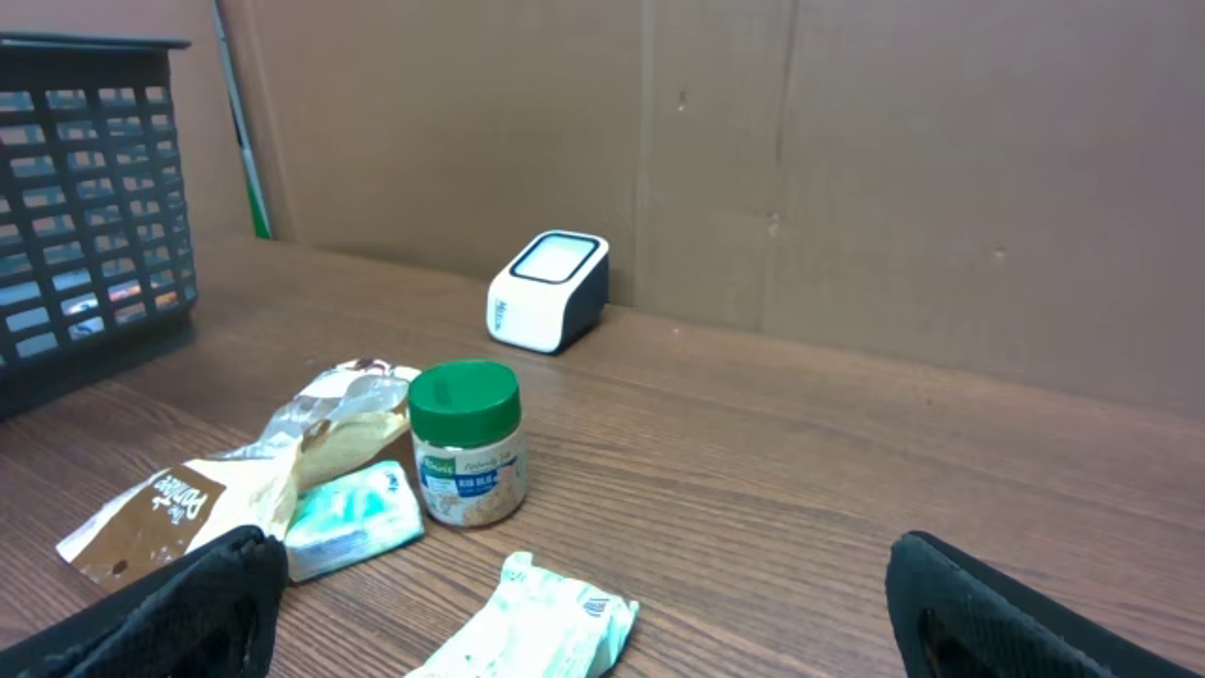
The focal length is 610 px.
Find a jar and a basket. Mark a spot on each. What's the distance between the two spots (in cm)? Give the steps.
Jar: at (465, 413), depth ~ 33.9 cm
Basket: at (98, 272), depth ~ 52.6 cm
Gap in the image plane ~ 37.4 cm
Depth gap = 52.6 - 33.9 = 18.7 cm
Total distance = sqrt(gap in the image plane**2 + depth gap**2) = sqrt(37.4**2 + 18.7**2) = 41.8 cm
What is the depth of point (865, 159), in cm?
53.3
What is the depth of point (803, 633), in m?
0.304
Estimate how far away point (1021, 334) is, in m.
0.523
